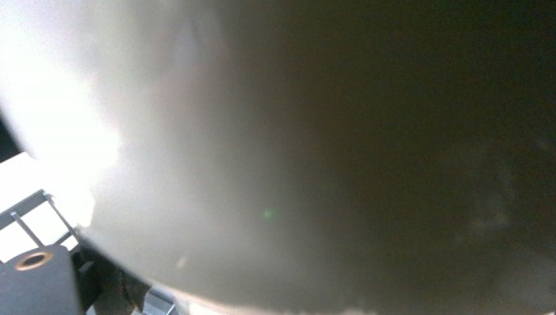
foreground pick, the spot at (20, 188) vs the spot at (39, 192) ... The spot at (39, 192)
